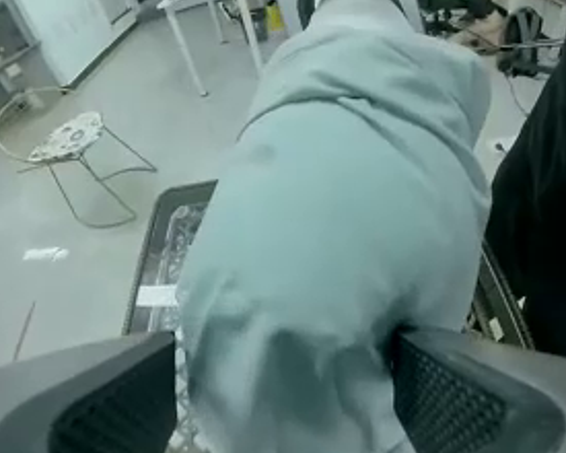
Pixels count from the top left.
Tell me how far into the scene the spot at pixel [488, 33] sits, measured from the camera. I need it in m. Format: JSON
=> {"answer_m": 1.71}
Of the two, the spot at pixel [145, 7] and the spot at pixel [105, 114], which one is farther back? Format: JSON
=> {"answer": "spot at pixel [145, 7]"}
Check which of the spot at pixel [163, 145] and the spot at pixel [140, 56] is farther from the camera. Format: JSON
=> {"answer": "spot at pixel [140, 56]"}
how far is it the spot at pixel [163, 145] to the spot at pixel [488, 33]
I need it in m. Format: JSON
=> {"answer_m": 2.47}
